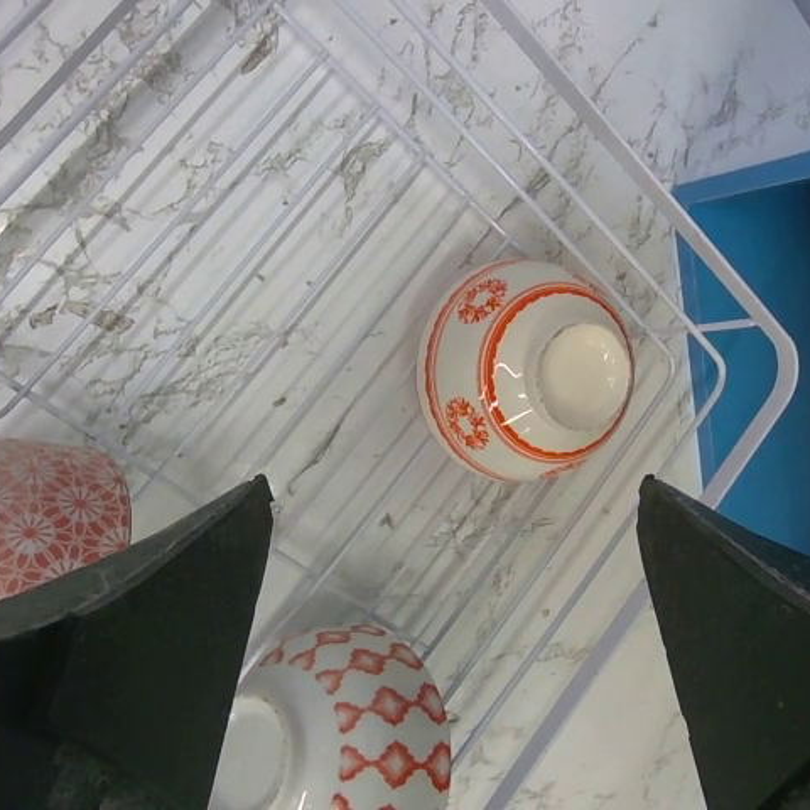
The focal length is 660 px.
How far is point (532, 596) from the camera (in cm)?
39.1
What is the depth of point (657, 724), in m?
0.442
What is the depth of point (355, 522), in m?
0.344
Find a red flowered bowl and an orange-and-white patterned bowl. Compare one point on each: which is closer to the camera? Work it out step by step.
Red flowered bowl: pixel (22, 513), depth ≈ 19.4 cm
Orange-and-white patterned bowl: pixel (525, 350), depth ≈ 28.4 cm
Depths: 19.4 < 28.4
Answer: red flowered bowl
